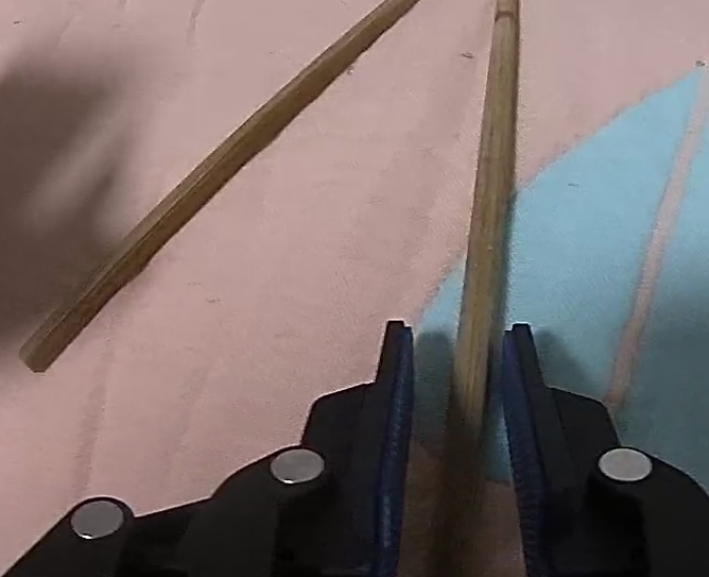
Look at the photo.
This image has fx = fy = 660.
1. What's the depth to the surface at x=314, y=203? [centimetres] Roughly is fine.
16 cm or so.
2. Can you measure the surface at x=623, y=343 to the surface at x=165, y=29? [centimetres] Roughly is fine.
Estimated: 20 cm.
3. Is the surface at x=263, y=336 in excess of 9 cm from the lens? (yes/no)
Yes.
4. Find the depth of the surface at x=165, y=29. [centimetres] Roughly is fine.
About 23 cm from the camera.
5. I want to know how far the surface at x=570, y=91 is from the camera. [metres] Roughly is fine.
It's about 0.16 m away.
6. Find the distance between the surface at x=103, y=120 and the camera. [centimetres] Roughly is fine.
Close to 21 cm.
